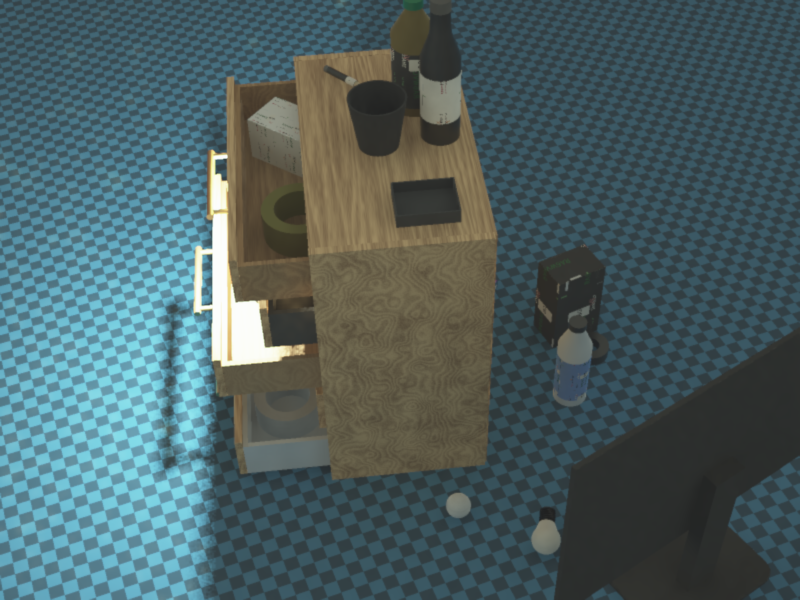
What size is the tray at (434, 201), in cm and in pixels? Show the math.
True size ≈ 9.2 cm
Endpoints: (393, 205), (458, 199)
Size in pixels = √((458 - 393)² + (205 - 199)²) = 65 px
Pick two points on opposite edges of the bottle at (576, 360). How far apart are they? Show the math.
True size ≈ 5.8 cm
Endpoints: (556, 358), (590, 362)
Size in pixels = √((590 - 556)² + (362 - 358)²) = 34 px
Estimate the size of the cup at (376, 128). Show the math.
True size ≈ 11.2 cm
Endpoints: (376, 80), (376, 156)
Size in pixels = 156 - 80 = 76 px
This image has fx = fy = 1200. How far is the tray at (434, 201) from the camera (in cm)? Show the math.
Distance from the camera = focal length · true size / size in pixels = 1200 · 9.2 / 65 = 169.8 cm
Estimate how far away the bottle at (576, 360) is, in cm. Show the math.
Distance from the camera = focal length · true size / size in pixels = 1200 · 5.8 / 34 = 204.7 cm
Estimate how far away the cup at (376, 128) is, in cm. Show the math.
Distance from the camera = focal length · true size / size in pixels = 1200 · 11.2 / 76 = 176.8 cm
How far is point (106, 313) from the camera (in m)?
2.272
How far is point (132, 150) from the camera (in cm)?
261.9
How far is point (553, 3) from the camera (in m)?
2.997
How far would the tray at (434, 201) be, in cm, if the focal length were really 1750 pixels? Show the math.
Distance from the camera = focal length · true size / size in pixels = 1750 · 9.2 / 65 = 247.7 cm
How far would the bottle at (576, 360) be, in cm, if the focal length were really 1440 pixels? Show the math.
Distance from the camera = focal length · true size / size in pixels = 1440 · 5.8 / 34 = 245.6 cm
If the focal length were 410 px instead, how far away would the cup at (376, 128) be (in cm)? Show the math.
Distance from the camera = focal length · true size / size in pixels = 410 · 11.2 / 76 = 60.4 cm
